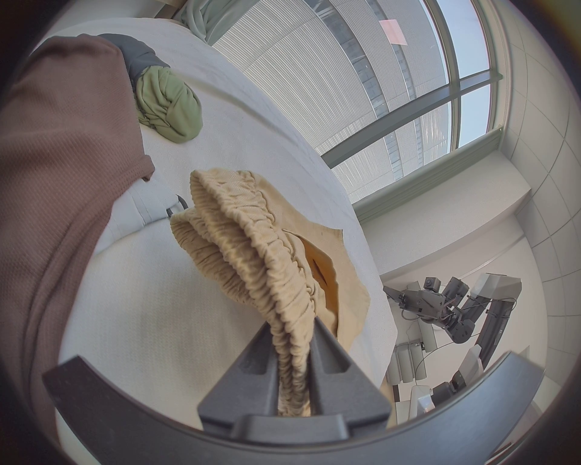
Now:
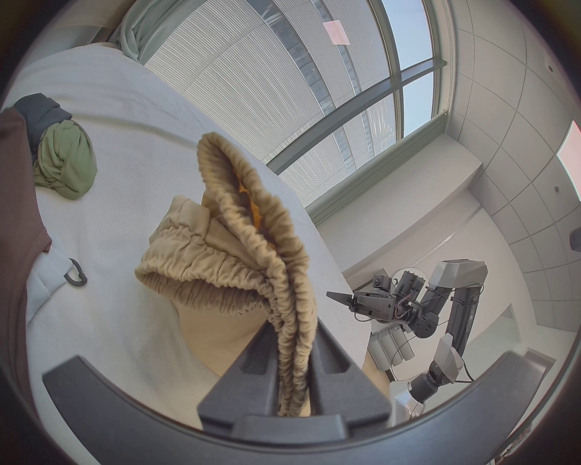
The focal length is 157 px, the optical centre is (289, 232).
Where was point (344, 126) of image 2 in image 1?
[398, 129]
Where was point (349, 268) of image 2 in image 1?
[387, 273]
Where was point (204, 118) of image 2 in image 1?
[268, 105]
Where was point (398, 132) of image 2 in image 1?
[453, 142]
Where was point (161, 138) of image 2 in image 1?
[244, 115]
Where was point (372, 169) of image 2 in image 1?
[421, 177]
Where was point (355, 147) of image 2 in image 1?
[407, 152]
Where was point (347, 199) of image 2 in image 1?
[392, 204]
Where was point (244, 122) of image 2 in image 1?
[302, 115]
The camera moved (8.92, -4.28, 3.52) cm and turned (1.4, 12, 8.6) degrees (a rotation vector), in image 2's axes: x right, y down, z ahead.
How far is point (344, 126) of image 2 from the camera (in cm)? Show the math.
Same point in image 1: (398, 129)
Lens distortion: too large to triangulate
Depth ≈ 134.0 cm
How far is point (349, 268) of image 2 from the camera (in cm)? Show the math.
Same point in image 1: (387, 273)
Lens distortion: too large to triangulate
Depth ≈ 196.4 cm
